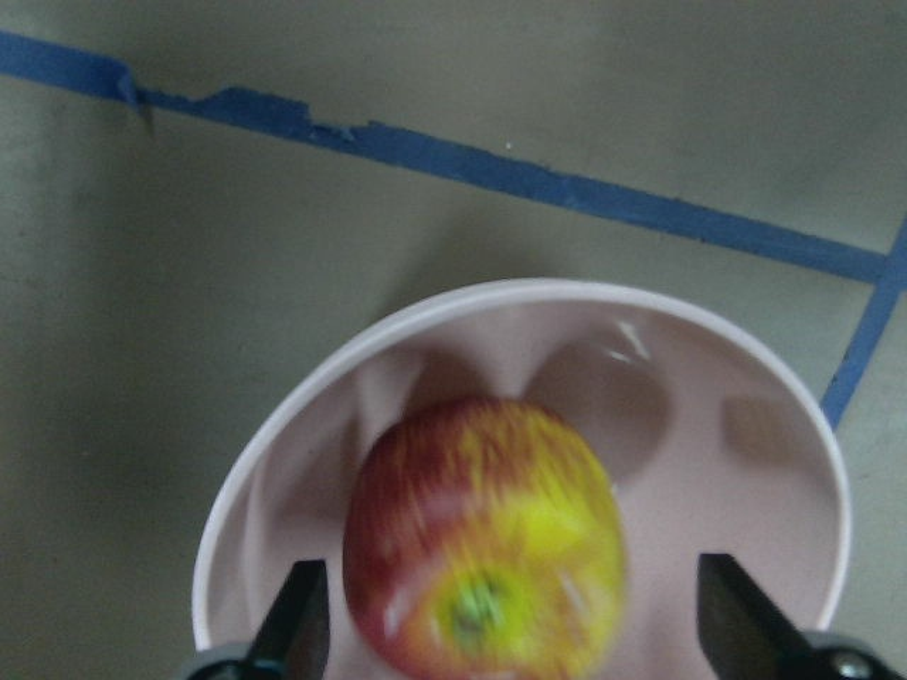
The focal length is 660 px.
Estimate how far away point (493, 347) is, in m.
0.196
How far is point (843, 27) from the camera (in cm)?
18.2
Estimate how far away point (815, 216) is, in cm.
19.9
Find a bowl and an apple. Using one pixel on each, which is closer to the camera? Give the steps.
Bowl: at (716, 446), depth ~ 18.8 cm
Apple: at (486, 563), depth ~ 14.7 cm
Compare the depths: 14.7 < 18.8
Closer: apple
